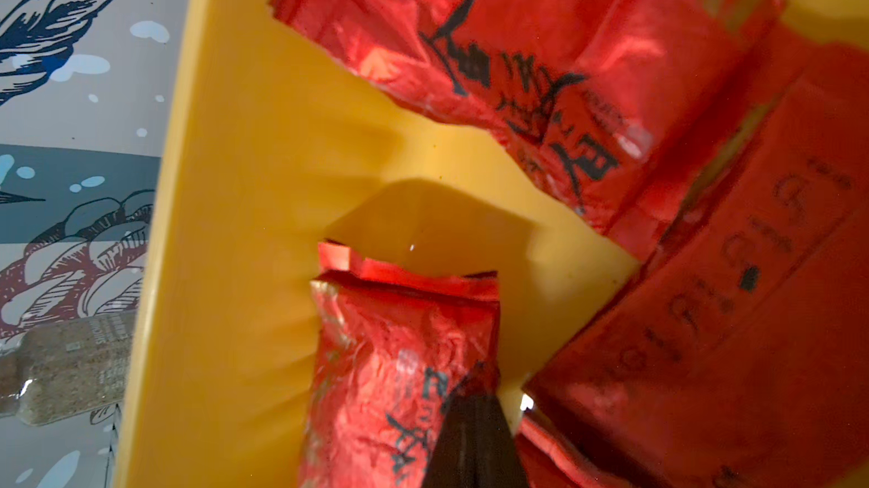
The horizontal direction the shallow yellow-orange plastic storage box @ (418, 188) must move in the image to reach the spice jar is left.
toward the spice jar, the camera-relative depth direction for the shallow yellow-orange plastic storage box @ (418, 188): farther
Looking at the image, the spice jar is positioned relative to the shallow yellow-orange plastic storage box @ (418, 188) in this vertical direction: down.
